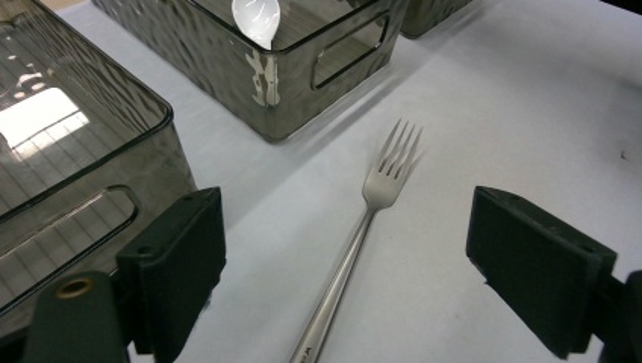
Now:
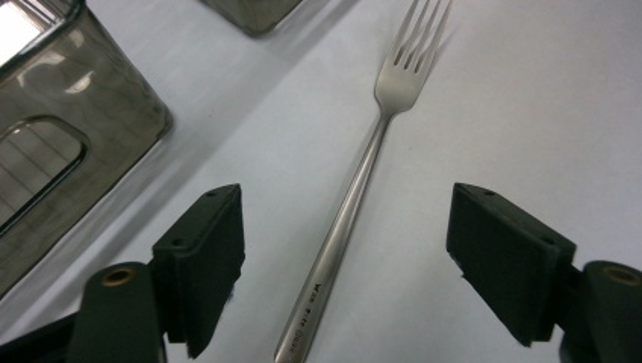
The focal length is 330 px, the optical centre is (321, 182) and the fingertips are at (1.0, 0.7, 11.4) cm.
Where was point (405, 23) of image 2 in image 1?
[387, 142]
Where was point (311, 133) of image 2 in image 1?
[310, 219]
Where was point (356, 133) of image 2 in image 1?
[347, 222]
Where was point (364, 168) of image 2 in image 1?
[352, 251]
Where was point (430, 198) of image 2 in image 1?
[407, 279]
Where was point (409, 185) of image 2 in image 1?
[389, 267]
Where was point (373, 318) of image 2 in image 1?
out of view
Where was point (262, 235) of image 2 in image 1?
[264, 301]
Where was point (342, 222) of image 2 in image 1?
[331, 295]
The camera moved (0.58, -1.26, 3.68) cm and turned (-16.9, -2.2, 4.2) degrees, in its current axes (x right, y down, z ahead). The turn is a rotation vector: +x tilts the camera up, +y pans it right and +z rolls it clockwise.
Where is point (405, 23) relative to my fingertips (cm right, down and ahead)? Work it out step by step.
In image 1: (387, 142)
Lens distortion: small
Corrected for the turn = (387, 142) rotated by (16.9, 2.2, -4.2) degrees = (400, 30)
Disparity in y = 30 - 23 = 7 px, too small to triangulate
Depth: about 18.8 cm
Right of the camera = (x - centre x) * depth / focal length = (405 - 321) * 18.8 / 330 = 4.8 cm
Down from the camera = (y - centre y) * depth / focal length = (23 - 182) * 18.8 / 330 = -9.1 cm
Offset = (right, down, depth) - fingertips = (4.8, -9.1, 18.8) - (1.0, 0.7, 11.4) = (3.8, -9.8, 7.4) cm
Between the fingers? no
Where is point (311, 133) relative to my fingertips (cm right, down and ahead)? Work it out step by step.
In image 1: (310, 219)
Lens distortion: small
Corrected for the turn = (310, 219) rotated by (16.9, 2.2, -4.2) degrees = (322, 121)
Disparity in y = 121 - 133 = -12 px
Pixels from centre = 121 - 182 = -61 px
Depth = (focal length * move down - pixels from centre * move ahead) / disparity = (330 * (-1.26) - (-61) * 3.68) / (-12) = (-415.8 - (-224.48)) / (-12) = -191.32 / (-12) = 15.9 cm
Right of the camera = (x - centre x) * depth / focal length = (311 - 321) * 15.9 / 330 = -0.5 cm
Down from the camera = (y - centre y) * depth / focal length = (133 - 182) * 15.9 / 330 = -2.4 cm
Offset = (right, down, depth) - fingertips = (-0.5, -2.4, 15.9) - (1.0, 0.7, 11.4) = (-1.5, -3.1, 4.5) cm
Between the fingers? no
